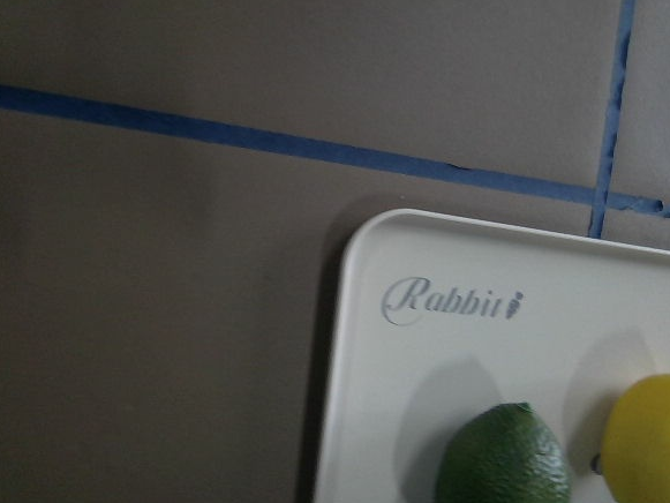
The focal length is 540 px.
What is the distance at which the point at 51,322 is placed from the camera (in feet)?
0.808

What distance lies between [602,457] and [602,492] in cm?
3.8

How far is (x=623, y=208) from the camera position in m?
0.338

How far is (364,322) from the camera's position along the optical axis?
0.293m

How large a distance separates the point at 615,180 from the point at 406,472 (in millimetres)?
217

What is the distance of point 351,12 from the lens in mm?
272

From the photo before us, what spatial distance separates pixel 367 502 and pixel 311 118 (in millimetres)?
215

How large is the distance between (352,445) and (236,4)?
23.7 centimetres

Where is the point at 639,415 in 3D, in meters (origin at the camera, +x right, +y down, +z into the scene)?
(0.180, 0.097, 0.319)

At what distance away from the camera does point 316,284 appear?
11.12 inches

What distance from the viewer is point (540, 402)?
0.333 metres

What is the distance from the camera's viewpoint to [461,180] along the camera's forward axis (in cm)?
30.2

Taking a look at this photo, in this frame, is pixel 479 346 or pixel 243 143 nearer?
pixel 243 143

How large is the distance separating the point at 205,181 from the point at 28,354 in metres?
0.115

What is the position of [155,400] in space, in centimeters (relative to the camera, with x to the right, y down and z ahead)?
(-8.9, 7.4, 26.4)

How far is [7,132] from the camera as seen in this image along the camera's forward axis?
0.232 meters

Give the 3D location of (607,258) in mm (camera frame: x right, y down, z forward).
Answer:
(169, 5, 336)

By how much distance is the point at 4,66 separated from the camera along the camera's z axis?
9.02 inches

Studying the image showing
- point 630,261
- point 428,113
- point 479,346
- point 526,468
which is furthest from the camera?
point 630,261

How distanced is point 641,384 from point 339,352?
0.194m

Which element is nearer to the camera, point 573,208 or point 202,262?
point 202,262

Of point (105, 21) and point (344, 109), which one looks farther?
point (344, 109)

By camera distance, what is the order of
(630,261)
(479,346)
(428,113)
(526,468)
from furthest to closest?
(630,261) → (479,346) → (428,113) → (526,468)
